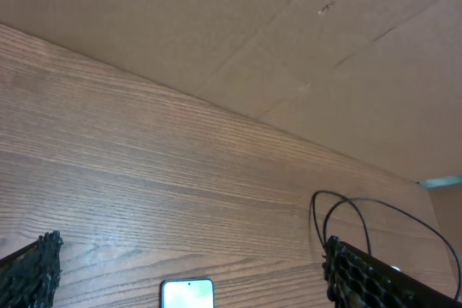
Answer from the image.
Operator question: how far should I jog the arm left/right and up/down to center on the phone? Roughly is fine.
About 0.01 metres left and 0.24 metres down.
fingertips to the phone, forward component along the tool axis only? Roughly is fine.
0.17 metres or so.
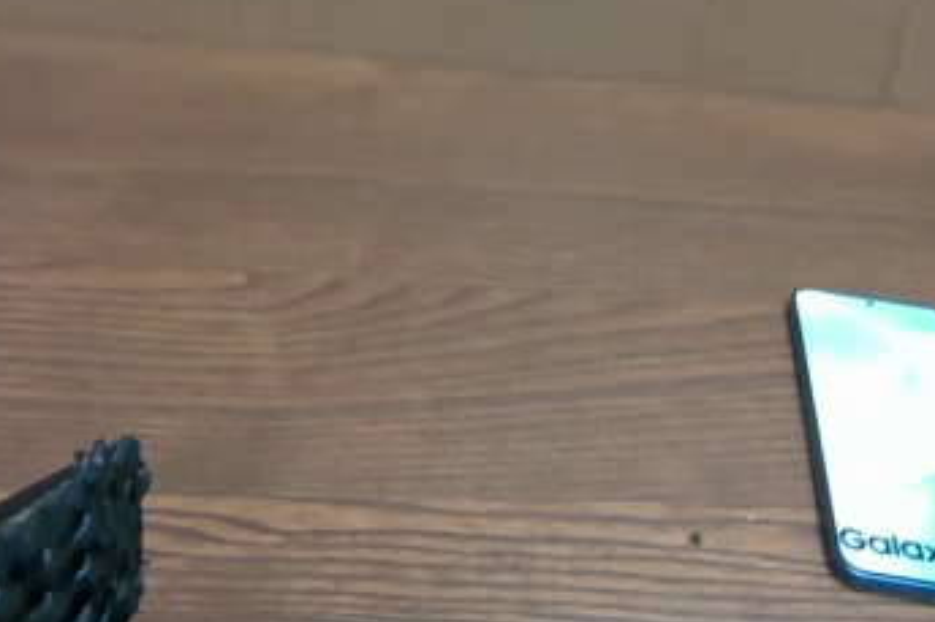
fingertips to the phone, forward component along the tool axis only? Roughly is fine.
0.21 metres or so.
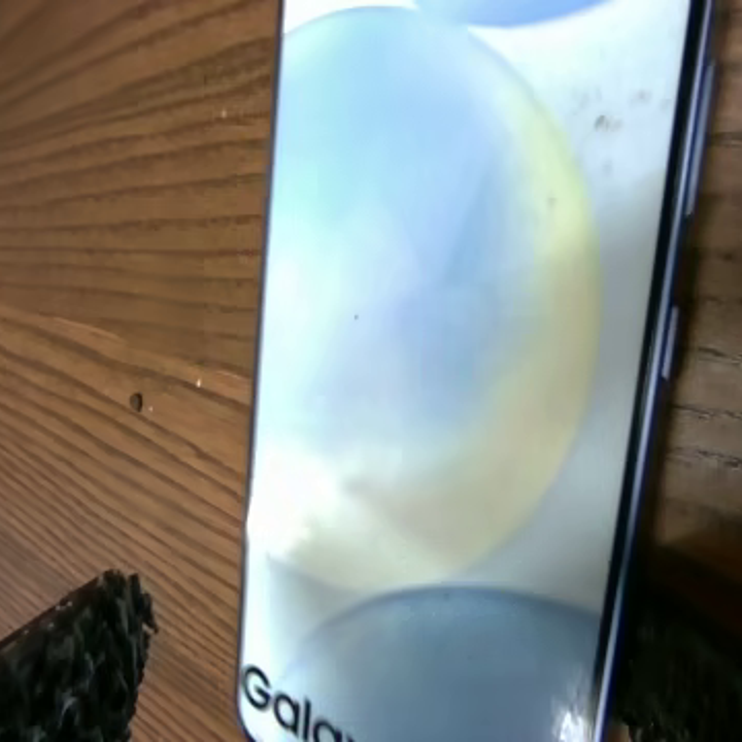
fingertips to the phone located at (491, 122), forward component along the tool axis only? Roughly is fine.
0.03 metres or so.
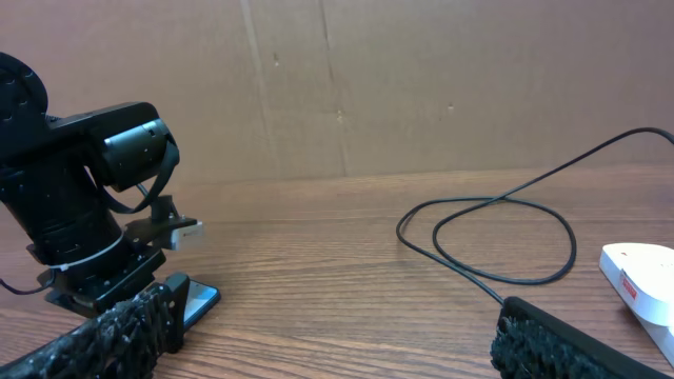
fingertips to the white adapter located at (645, 298), forward component along the tool axis only? Roughly is fine.
0.13 metres or so.
